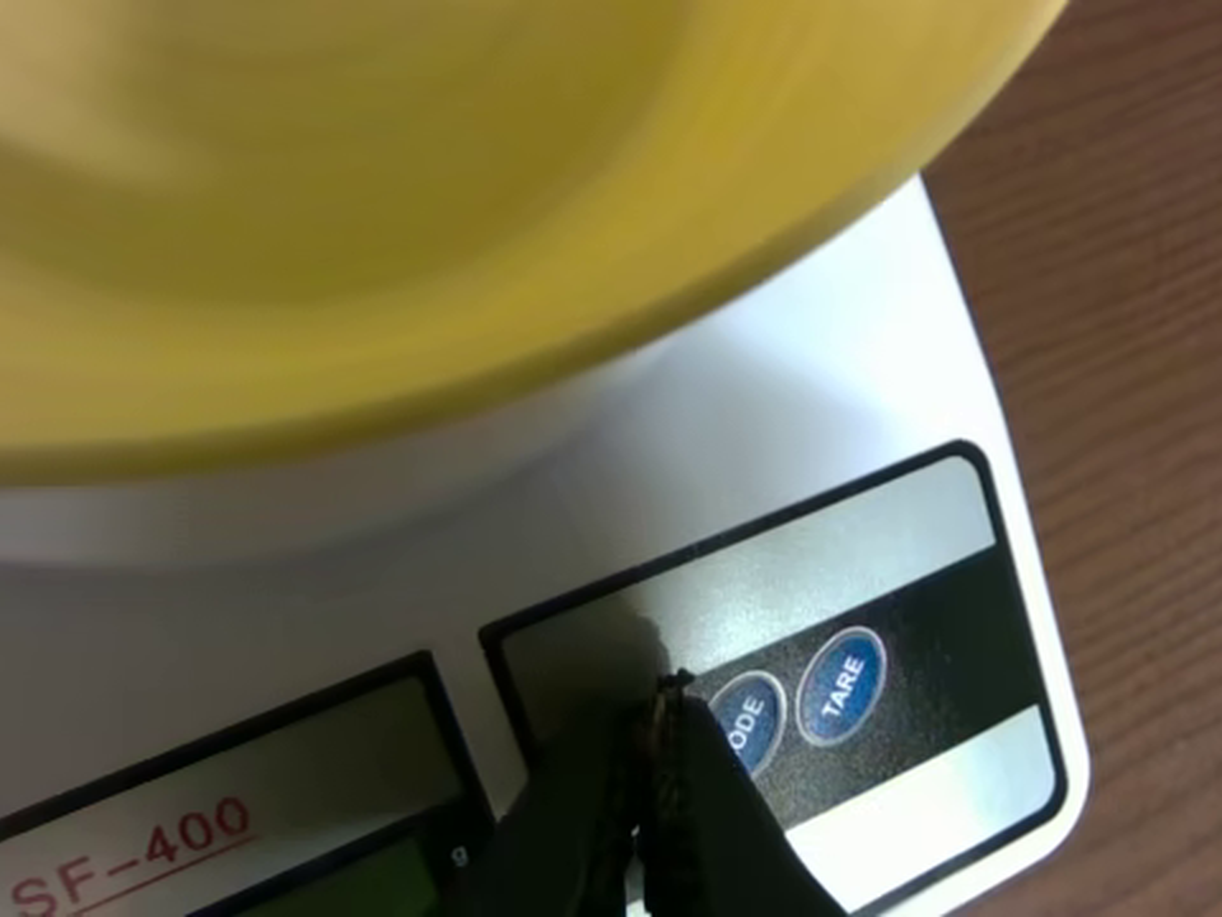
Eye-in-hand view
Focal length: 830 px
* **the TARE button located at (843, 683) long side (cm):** 1.6
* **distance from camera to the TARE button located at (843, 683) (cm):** 10.4
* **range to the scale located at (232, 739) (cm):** 8.5
